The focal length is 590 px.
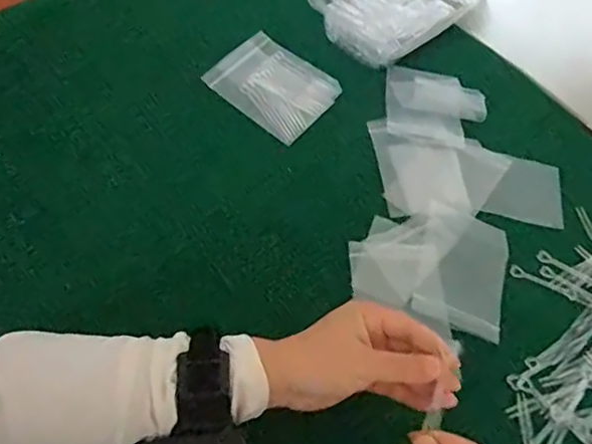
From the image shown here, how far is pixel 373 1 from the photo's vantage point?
0.666m

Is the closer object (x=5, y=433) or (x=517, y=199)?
(x=5, y=433)

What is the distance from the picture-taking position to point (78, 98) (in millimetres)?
539

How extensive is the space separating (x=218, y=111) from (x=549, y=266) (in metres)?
0.351

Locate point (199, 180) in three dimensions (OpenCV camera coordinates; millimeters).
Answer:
(-94, -41, 572)

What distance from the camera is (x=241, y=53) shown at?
2.064 ft

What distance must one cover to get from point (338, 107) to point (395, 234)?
16.1cm

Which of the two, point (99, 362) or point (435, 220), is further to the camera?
point (435, 220)

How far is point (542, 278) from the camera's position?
0.548 m

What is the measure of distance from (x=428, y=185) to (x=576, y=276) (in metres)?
0.155

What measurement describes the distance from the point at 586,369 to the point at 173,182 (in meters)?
0.396

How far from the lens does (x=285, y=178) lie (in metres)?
0.584

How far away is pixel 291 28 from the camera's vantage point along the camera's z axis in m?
0.695

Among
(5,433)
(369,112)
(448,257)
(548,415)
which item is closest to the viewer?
(5,433)

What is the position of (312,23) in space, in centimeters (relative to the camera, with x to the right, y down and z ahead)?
(1.9, -23.8, 70.1)

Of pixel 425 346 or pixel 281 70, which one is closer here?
pixel 425 346

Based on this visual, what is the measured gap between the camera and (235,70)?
61.5 centimetres

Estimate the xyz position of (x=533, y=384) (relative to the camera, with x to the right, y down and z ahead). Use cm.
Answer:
(19.1, 13.0, 49.1)

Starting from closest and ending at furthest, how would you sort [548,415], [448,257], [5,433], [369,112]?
[5,433] < [548,415] < [448,257] < [369,112]

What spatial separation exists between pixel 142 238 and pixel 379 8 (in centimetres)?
36.7

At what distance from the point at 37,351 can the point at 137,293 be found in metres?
0.172

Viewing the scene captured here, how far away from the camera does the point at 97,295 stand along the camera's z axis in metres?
0.545

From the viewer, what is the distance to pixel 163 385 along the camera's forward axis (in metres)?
0.388
